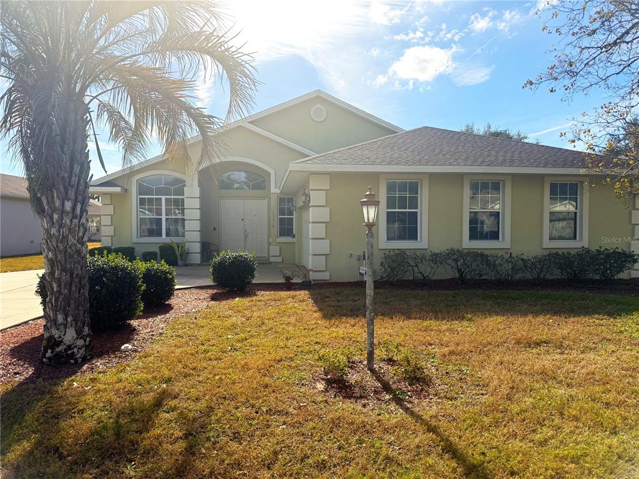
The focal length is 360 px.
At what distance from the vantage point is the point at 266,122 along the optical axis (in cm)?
1691

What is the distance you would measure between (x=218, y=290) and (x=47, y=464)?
649 cm

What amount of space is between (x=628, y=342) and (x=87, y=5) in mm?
8131

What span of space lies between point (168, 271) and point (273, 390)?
4417 millimetres

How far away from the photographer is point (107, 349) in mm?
4812

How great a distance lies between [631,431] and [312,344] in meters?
3.30

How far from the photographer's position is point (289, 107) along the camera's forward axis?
16.9 metres

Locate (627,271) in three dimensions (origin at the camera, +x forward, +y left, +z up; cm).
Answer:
(1004, -850, -89)

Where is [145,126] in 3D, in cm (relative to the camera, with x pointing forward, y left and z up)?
(545, 260, 170)

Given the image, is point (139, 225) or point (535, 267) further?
point (139, 225)

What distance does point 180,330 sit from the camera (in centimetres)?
564

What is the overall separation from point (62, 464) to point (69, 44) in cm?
429

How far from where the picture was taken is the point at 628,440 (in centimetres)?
292

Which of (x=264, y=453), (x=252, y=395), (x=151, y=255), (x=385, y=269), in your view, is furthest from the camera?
(x=151, y=255)

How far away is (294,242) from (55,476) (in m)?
12.6

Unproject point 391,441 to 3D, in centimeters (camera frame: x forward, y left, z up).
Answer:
(289, -57, -161)

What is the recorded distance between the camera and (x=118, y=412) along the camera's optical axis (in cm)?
328

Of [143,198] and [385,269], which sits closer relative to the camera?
[385,269]

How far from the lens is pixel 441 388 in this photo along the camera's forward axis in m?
3.74

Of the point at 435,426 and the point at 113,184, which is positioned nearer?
the point at 435,426

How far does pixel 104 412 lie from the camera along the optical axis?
129 inches

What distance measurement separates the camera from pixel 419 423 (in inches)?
123

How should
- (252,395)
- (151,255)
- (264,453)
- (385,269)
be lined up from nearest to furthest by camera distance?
(264,453), (252,395), (385,269), (151,255)
